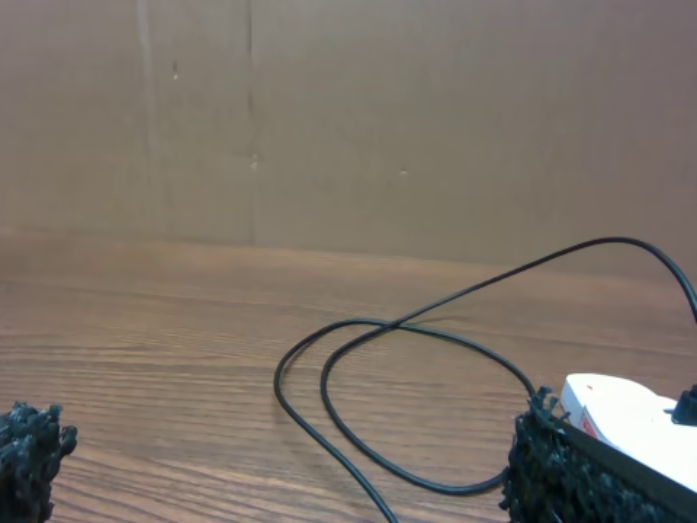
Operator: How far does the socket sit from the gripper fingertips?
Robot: 28.1 cm
